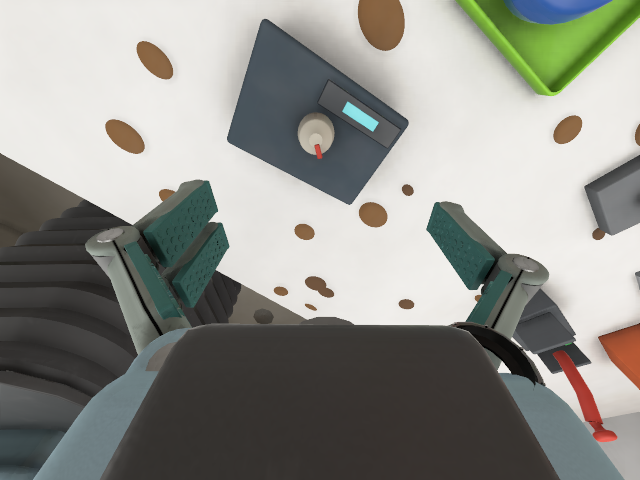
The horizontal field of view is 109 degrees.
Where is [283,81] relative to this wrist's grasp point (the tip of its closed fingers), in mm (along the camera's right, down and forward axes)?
(-30, -104, 37)

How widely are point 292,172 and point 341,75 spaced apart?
0.275 feet

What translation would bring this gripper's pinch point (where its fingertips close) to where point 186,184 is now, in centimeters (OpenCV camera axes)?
(-6.8, -1.3, -2.0)

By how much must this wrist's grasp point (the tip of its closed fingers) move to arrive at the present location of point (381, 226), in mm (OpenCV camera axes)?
(81, -4, 176)

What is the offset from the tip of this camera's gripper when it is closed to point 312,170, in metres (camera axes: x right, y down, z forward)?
(-0.010, -0.050, 0.078)

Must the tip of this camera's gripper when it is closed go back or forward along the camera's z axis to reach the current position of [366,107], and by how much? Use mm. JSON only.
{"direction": "forward", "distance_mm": 45}

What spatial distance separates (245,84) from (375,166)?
0.404ft

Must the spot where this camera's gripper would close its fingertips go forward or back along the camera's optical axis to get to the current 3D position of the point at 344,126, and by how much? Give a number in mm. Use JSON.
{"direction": "forward", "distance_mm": 56}

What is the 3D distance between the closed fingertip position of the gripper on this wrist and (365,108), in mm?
105

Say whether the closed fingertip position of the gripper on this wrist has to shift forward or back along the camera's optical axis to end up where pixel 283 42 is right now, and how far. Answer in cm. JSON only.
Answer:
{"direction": "forward", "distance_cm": 2.4}

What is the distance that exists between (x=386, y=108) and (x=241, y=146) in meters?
0.124

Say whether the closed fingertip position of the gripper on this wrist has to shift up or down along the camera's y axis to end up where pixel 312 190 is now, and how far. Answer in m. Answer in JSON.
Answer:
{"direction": "up", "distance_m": 0.046}

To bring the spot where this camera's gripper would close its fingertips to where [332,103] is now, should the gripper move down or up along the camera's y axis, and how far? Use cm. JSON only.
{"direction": "up", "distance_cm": 9.1}

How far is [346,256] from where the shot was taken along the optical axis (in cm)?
34.1

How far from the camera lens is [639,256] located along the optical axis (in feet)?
1.121

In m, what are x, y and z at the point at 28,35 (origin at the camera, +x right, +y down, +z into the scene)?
(-0.244, -0.171, 0.191)

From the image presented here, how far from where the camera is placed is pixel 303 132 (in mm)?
173

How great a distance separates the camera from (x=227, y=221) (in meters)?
0.303

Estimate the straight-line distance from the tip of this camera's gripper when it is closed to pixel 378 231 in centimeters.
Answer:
19.7

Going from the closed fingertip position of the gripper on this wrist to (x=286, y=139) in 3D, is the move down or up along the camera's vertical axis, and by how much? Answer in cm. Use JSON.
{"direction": "up", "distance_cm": 7.2}
